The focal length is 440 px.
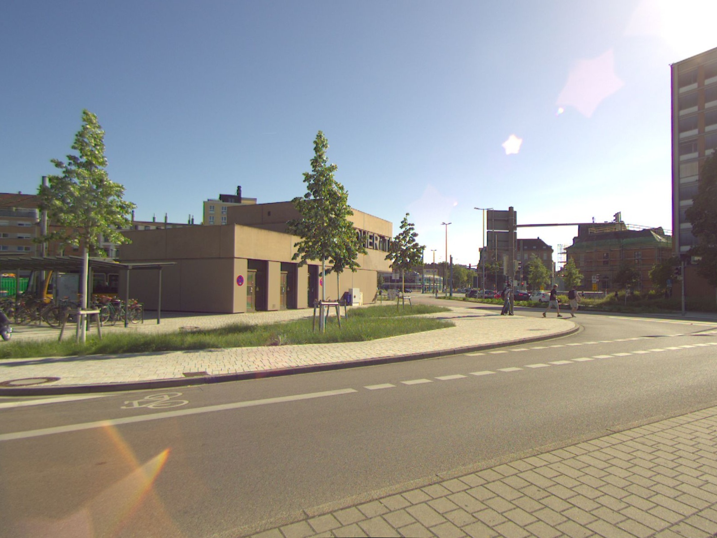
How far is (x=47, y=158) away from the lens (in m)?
11.1

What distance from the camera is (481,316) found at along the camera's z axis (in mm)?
20546

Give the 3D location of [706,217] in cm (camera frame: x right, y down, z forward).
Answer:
(3527, -501, 4362)

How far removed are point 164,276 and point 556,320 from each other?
20.8m

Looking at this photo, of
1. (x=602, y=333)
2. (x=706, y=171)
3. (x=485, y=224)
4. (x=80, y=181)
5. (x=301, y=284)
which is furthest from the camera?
(x=706, y=171)

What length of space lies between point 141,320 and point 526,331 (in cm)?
1525

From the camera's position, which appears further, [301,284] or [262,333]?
[301,284]

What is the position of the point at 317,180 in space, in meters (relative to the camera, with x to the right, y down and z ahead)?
(-1.30, -2.70, 14.03)

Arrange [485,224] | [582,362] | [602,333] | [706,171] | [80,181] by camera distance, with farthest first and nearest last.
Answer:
[706,171] > [485,224] > [602,333] > [80,181] > [582,362]

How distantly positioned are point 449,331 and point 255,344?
5.86m

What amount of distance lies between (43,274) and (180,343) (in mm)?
22157

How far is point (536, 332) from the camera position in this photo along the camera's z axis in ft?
42.2

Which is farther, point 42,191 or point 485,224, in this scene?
point 485,224

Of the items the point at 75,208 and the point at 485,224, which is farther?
the point at 485,224

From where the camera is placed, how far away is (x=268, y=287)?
85.6 ft

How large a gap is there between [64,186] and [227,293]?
1270 cm

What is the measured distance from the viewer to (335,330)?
12.2 meters

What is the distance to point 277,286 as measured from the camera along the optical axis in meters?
26.8

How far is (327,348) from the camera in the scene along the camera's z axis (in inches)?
395

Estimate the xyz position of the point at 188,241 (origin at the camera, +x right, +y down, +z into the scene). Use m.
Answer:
(-9.39, -1.45, 24.81)

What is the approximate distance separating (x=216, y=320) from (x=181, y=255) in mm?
7630

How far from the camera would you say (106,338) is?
36.5 feet

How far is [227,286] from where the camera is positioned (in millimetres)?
23475
